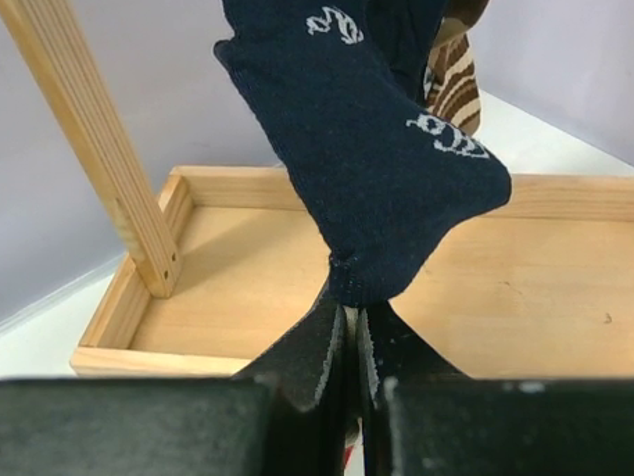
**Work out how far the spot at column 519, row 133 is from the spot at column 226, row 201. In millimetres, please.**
Approximately 361 millimetres.

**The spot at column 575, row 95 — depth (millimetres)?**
The camera is 620 millimetres from the spot at column 575, row 95.

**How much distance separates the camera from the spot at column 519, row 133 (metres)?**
The spot at column 519, row 133 sits about 0.645 metres away.

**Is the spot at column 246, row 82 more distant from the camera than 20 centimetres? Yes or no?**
No.

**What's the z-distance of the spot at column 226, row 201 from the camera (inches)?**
I'd estimate 23.5 inches.

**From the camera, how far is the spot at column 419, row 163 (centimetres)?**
The depth is 12.9 centimetres.

